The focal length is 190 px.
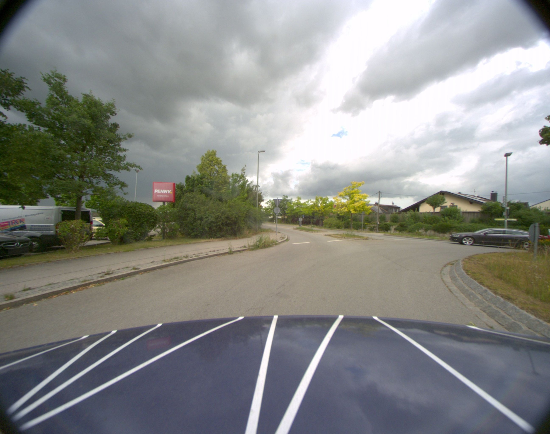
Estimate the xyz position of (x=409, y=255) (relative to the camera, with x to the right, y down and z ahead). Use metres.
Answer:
(6.85, 1.86, 9.91)

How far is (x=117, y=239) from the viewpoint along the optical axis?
8636 mm

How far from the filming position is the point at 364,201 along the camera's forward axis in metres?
27.6

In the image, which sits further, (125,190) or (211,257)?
(125,190)

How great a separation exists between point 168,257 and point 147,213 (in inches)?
183

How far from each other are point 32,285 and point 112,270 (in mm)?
1546

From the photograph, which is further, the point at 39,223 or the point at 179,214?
the point at 179,214

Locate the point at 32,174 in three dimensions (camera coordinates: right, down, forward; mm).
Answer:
(-8069, -1484, 6407)

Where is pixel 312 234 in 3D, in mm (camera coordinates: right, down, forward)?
(4178, 1761, 22304)

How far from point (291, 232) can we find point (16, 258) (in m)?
21.5

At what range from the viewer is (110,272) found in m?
5.41

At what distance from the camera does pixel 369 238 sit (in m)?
19.5

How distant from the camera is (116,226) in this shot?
336 inches

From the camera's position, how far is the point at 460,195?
40.3m

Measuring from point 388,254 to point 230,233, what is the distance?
31.6 ft

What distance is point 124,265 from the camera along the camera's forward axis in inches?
248

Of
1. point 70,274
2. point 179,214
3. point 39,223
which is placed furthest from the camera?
point 179,214

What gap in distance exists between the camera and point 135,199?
18.8m

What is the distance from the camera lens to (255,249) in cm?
1007

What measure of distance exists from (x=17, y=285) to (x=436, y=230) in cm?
3094

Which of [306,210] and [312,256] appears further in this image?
[306,210]

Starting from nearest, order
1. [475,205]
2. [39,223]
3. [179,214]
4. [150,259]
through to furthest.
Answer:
[150,259] < [39,223] < [179,214] < [475,205]

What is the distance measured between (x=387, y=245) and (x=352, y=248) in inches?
145
